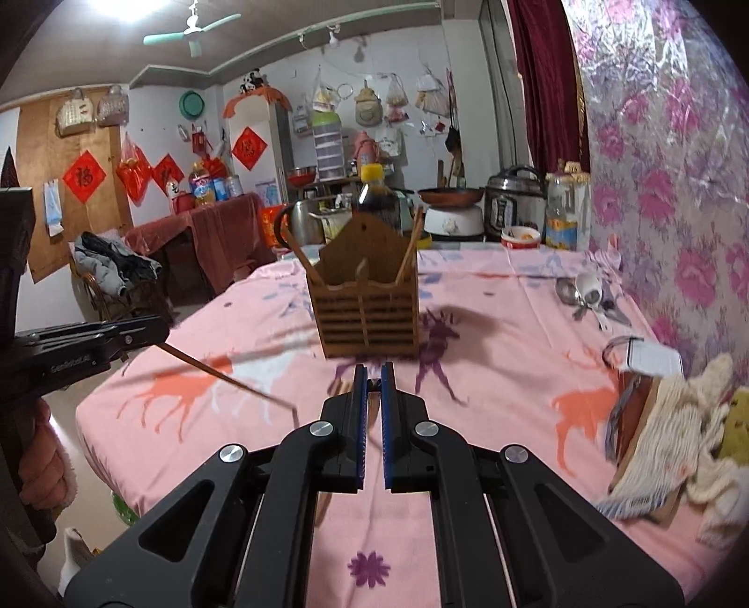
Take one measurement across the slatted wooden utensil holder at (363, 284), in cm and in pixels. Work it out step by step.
Real span ~ 20.5 cm
Edge pixels: (362, 213), (363, 356)
Span in pixels = sqrt((363 - 362)**2 + (356 - 213)**2) = 143 px
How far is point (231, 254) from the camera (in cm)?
190.5
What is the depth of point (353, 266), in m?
0.417
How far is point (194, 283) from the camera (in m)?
2.385
